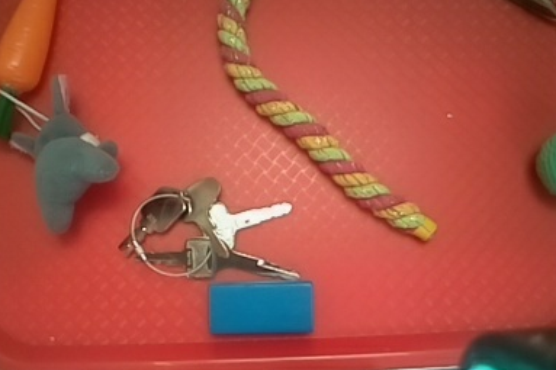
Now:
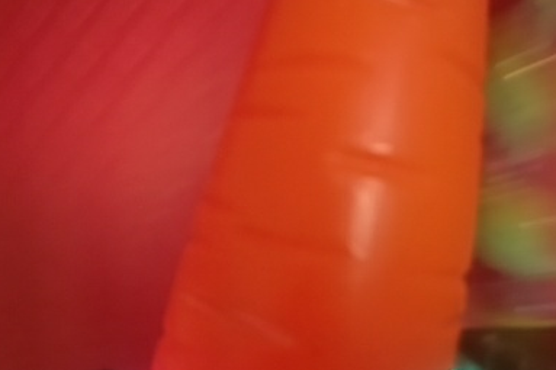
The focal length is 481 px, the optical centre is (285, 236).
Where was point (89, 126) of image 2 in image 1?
[89, 1]
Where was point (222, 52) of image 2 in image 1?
out of view
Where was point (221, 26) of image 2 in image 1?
out of view
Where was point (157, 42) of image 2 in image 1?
out of view
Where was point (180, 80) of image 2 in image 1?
out of view
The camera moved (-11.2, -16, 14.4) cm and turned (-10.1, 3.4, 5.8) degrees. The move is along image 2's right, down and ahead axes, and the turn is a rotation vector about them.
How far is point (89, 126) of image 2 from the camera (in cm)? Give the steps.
Match in image 1: (89, 1)
Lens distortion: too large to triangulate
Estimated depth ≈ 11.8 cm
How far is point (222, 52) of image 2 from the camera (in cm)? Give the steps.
Match in image 1: out of view, so can't triangulate
Estimated depth ≈ 11.9 cm
